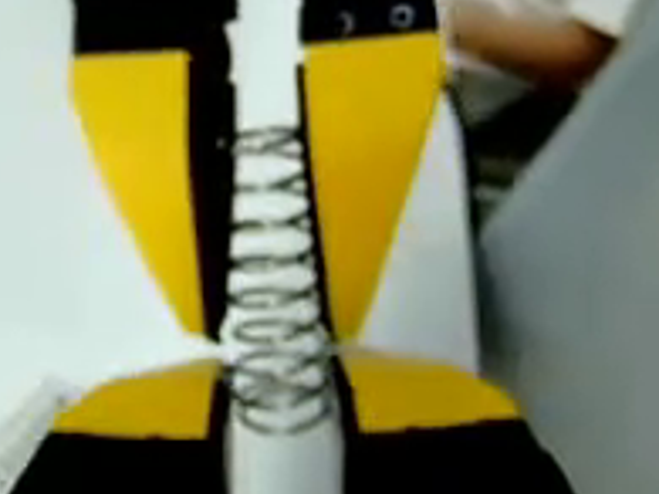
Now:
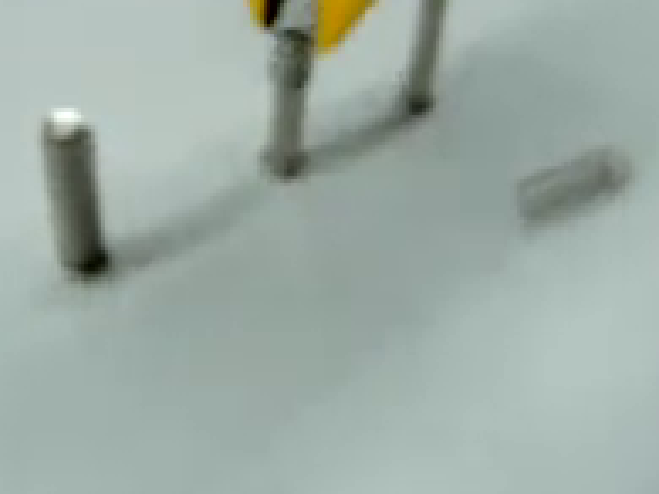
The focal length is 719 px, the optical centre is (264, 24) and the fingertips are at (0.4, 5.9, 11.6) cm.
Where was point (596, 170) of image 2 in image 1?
[41, 421]
